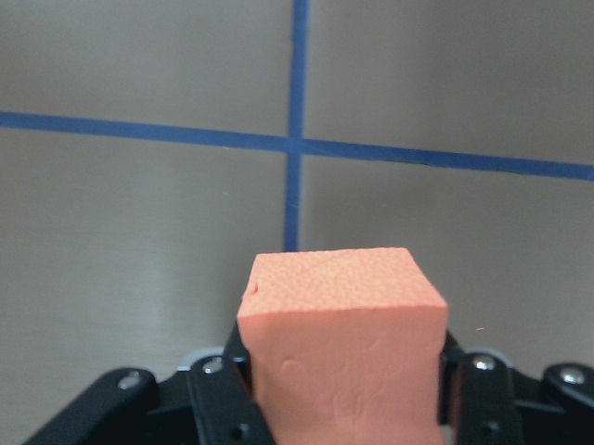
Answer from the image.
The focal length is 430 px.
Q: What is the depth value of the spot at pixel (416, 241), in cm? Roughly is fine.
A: 29
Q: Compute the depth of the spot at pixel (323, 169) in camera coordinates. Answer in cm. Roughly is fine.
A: 28
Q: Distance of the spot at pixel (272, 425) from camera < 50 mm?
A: no
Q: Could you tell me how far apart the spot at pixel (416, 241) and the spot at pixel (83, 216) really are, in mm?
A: 217
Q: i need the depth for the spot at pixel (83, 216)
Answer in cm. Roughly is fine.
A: 28
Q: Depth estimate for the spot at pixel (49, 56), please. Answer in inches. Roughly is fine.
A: 11
